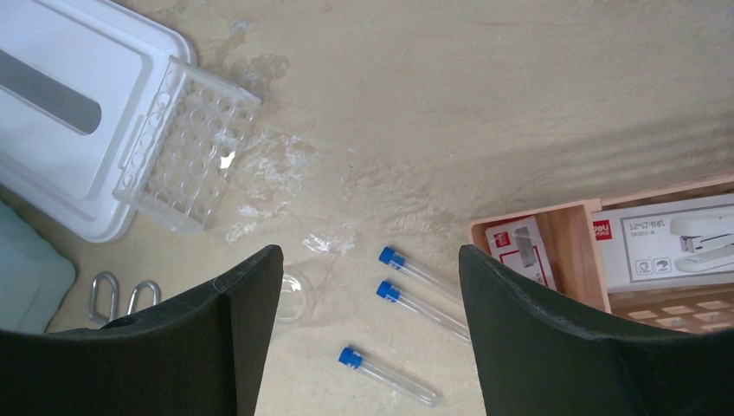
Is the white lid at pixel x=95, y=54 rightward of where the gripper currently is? No.
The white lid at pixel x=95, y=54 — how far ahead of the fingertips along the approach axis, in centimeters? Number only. 26.1
